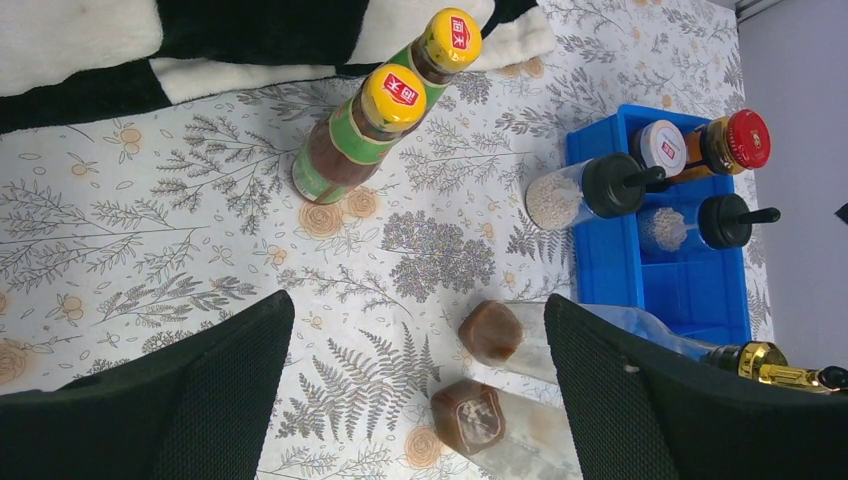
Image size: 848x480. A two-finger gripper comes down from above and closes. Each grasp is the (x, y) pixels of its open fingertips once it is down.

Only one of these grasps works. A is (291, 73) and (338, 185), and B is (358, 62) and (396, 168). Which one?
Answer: B

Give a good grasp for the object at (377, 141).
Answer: [[350, 77], [388, 159]]

